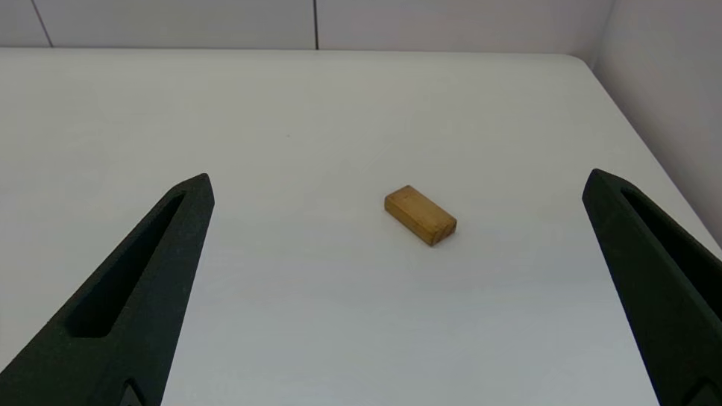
- What would you say the width of the rectangular block is?
(A) 3.2 centimeters
(B) 26.0 centimeters
(C) 6.4 centimeters
(D) 13.0 centimeters
- (A) 3.2 centimeters
- The rectangular block — how long is it?
(A) 0.8 centimeters
(B) 6.1 centimeters
(C) 3.1 centimeters
(D) 1.6 centimeters
- (B) 6.1 centimeters
